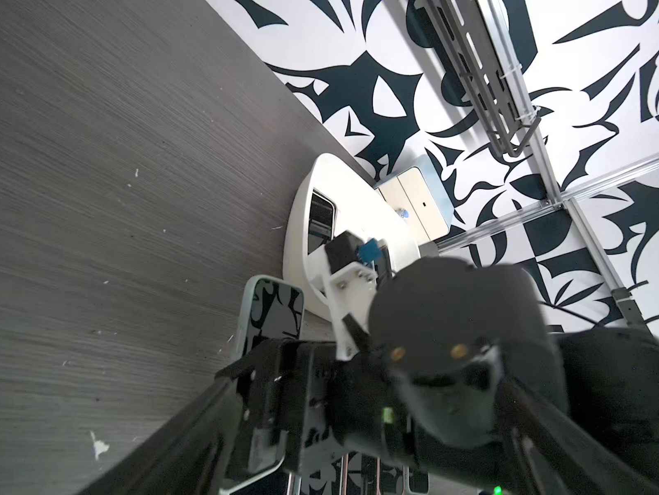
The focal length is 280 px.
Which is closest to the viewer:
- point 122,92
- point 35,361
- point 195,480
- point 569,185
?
point 195,480

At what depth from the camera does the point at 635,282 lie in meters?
0.60

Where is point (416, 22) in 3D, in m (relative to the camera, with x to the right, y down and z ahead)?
(0.175, -0.421, 0.522)

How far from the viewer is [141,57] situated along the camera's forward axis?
1.275 ft

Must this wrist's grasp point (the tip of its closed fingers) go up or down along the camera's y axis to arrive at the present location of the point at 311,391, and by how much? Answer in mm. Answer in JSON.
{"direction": "down", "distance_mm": 30}

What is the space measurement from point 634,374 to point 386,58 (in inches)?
25.26

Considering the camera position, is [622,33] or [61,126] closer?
[61,126]

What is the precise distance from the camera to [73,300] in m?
0.27

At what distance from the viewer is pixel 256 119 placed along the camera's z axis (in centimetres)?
51.1

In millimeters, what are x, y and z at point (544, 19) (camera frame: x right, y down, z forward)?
(425, -422, 486)

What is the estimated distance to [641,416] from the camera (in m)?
0.10

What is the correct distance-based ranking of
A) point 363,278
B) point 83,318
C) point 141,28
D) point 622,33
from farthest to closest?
1. point 622,33
2. point 141,28
3. point 83,318
4. point 363,278

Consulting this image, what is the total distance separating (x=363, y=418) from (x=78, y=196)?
0.32 metres

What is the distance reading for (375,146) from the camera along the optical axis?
741 mm

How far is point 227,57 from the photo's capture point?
1.667ft

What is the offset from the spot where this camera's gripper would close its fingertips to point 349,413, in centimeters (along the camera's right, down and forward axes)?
(0.2, 4.4, 7.0)

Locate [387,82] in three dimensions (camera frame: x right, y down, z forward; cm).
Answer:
(13.6, -35.5, 61.2)

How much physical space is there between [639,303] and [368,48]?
84.8 centimetres

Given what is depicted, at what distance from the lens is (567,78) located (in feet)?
1.81

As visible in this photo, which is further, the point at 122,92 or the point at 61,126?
the point at 122,92

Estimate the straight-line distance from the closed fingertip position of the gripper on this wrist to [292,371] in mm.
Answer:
87

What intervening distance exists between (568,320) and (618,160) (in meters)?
0.44

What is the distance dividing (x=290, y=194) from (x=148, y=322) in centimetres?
28.7

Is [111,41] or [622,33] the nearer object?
[111,41]

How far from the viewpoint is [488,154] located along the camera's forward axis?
0.71 metres

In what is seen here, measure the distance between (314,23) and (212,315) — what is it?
1.777ft

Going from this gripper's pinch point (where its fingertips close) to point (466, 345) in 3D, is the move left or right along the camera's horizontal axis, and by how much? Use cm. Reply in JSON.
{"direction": "right", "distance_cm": 3.2}
